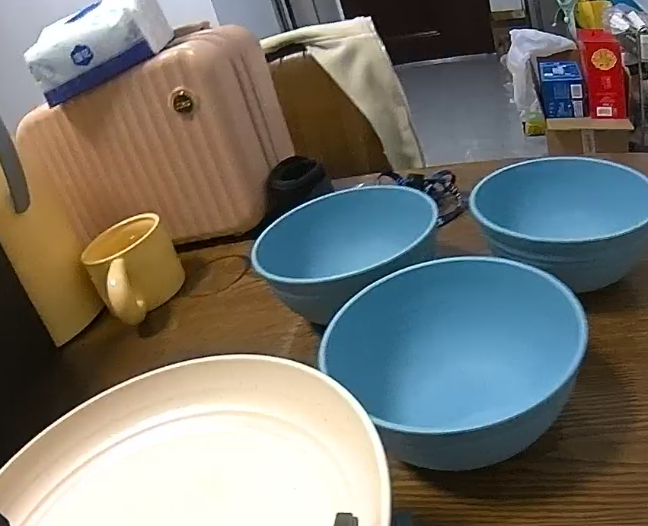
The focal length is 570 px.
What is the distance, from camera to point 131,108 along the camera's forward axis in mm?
595

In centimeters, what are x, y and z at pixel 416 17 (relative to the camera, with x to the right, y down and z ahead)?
(73.5, -217.0, 457.3)

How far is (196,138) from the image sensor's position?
1.973 ft

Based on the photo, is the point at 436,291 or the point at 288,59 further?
the point at 288,59

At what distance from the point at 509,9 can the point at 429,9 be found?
669 mm

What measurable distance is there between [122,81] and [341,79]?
1.102ft

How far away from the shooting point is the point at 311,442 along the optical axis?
0.189 m

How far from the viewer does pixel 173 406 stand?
22.5 cm

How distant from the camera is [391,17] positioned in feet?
15.189

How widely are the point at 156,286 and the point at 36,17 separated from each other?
3.014 metres

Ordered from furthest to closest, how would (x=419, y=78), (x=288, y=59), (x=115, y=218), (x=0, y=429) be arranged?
(x=419, y=78) → (x=288, y=59) → (x=115, y=218) → (x=0, y=429)

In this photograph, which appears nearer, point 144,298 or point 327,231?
point 327,231

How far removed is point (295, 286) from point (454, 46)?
476.0 cm

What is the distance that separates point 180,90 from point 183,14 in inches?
95.61

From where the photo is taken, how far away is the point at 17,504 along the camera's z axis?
20.1 centimetres

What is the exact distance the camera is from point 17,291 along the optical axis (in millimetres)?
524

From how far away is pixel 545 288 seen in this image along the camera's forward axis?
1.076 feet

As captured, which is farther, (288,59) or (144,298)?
(288,59)

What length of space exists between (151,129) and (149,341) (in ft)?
0.774

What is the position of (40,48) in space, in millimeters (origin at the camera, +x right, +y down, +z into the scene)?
(-313, -255, 547)

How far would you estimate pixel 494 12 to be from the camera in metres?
4.387

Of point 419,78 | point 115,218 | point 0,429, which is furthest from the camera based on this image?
point 419,78

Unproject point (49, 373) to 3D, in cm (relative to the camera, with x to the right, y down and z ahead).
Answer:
(-29.7, 10.4, 55.3)
